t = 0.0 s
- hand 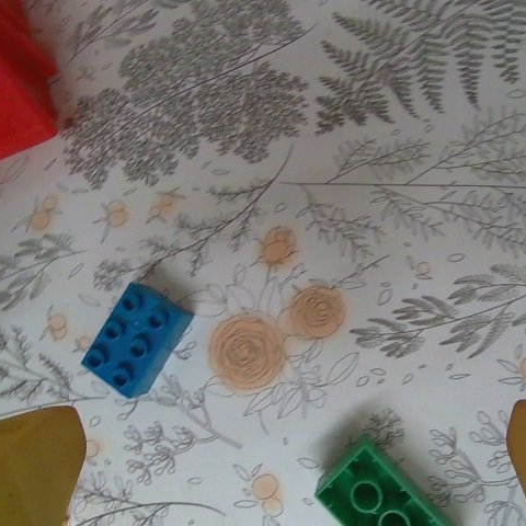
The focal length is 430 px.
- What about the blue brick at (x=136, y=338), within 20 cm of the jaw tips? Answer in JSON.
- {"answer": true}
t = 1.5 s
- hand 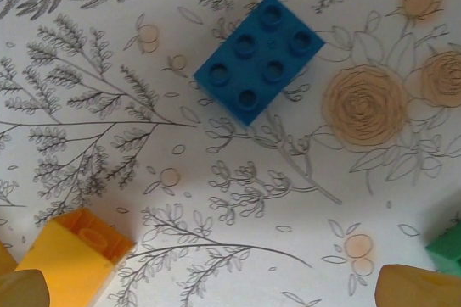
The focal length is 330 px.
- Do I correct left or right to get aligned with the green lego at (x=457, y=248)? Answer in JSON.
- {"answer": "right"}
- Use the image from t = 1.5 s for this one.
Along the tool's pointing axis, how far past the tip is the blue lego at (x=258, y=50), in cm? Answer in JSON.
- {"answer_cm": 7.4}
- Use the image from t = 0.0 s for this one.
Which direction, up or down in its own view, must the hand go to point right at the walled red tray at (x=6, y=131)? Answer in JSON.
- {"answer": "up"}
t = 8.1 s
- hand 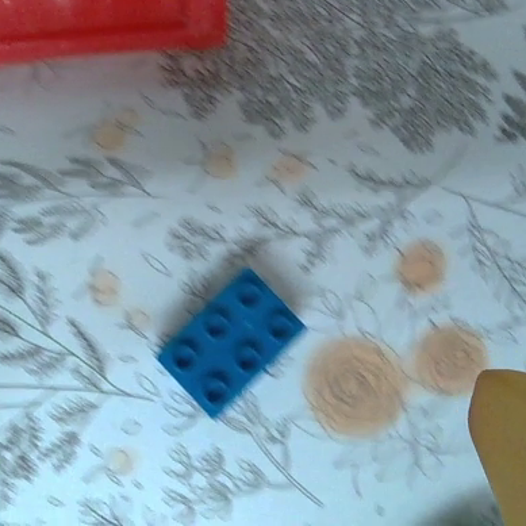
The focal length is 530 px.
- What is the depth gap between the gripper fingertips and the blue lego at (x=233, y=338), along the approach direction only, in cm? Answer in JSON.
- {"answer_cm": 8.3}
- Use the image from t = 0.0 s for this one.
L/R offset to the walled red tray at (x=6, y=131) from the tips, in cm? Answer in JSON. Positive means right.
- {"right_cm": -14.4}
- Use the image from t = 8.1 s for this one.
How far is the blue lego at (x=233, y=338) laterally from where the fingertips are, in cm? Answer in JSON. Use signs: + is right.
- {"right_cm": 1.1}
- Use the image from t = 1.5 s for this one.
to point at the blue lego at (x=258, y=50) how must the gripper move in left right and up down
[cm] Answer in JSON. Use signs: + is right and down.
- {"right_cm": 2.0, "down_cm": -5.5}
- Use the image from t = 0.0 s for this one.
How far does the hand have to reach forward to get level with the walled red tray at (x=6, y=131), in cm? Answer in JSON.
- {"answer_cm": 15.4}
